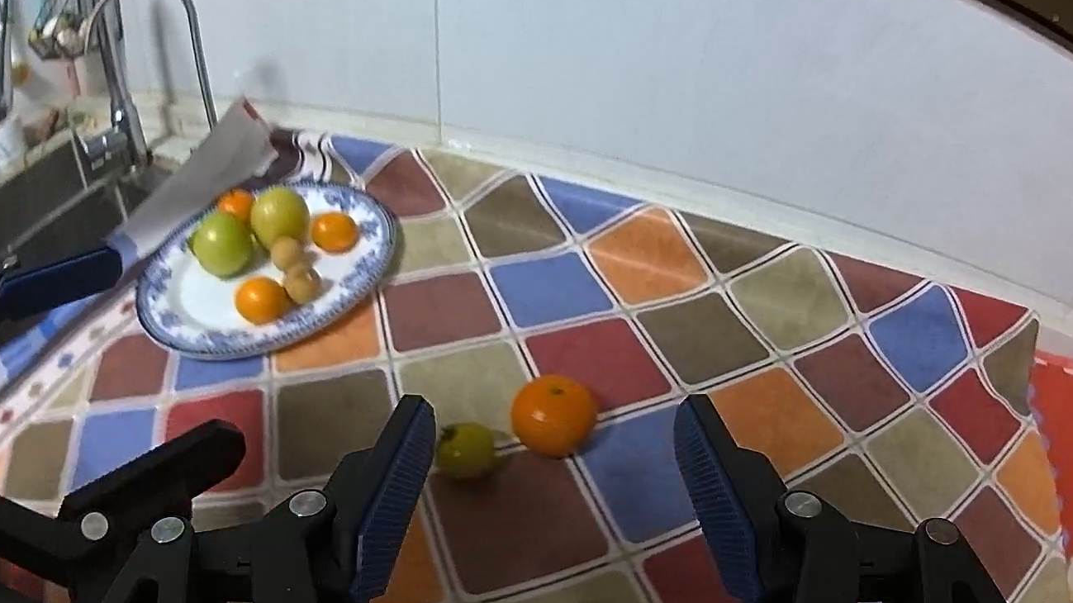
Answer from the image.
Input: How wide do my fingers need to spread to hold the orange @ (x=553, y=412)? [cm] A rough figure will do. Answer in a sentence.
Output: In reality, the orange @ (x=553, y=412) is 4 cm wide.
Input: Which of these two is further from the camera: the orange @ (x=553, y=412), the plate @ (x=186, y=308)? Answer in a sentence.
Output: For the orange @ (x=553, y=412) versus the plate @ (x=186, y=308), the deeper object is the plate.
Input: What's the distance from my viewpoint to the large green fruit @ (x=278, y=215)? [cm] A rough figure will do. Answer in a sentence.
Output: Measured from the camera, the large green fruit @ (x=278, y=215) is 34 cm away.
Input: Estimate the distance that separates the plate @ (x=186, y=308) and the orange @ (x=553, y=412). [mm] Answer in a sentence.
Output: Taking depth into account, the plate @ (x=186, y=308) and the orange @ (x=553, y=412) are 280 mm apart.
